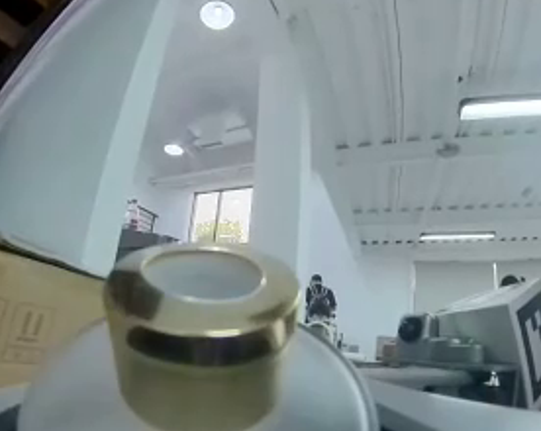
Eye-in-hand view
Depth of the surface at 420,140 from the viewer? Report lengths in feet. Number only. Answer: 9.6
Is the surface at 14,249 less than 2 feet away from where the picture was taken? Answer: Yes
Which lies at the greater depth: the surface at 324,79 or the surface at 89,32? Answer: surface at 324,79
How far does the camera sit from the surface at 393,89? Report lengths in feet. Number only. Answer: 7.7
Now determine: the surface at 357,83 or the surface at 55,63, which is farther from the camera? Answer: surface at 357,83
Please estimate how far the surface at 14,249 lies from the surface at 324,79. Report lengths in feet. Number only. Answer: 8.1
How far apart, point to point, are the surface at 55,63 and the surface at 89,32? Report lengths in feet. Number only. Answer: 0.8
